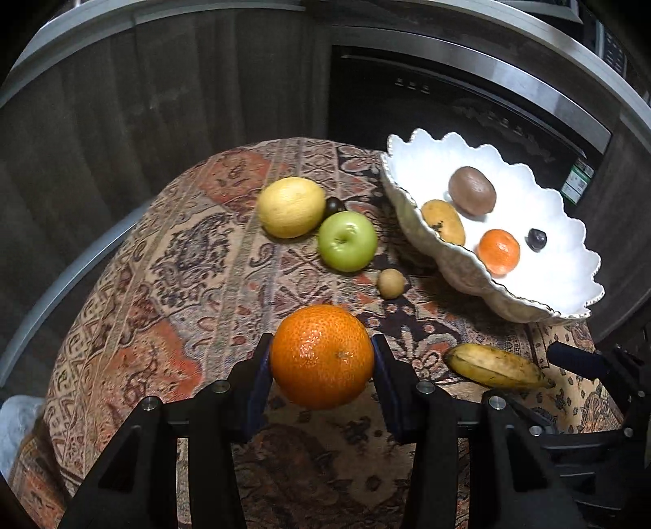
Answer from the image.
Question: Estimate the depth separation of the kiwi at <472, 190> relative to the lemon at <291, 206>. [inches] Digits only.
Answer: 1.5

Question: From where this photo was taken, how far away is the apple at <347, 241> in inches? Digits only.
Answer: 7.3

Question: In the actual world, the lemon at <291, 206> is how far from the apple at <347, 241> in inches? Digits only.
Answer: 2.1

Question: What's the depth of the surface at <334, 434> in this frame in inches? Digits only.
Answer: 5.2

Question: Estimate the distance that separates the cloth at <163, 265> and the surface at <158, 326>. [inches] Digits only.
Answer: 2.6

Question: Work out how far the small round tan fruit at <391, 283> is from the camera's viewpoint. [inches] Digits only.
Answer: 7.3

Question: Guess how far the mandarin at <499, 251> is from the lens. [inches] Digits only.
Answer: 7.3

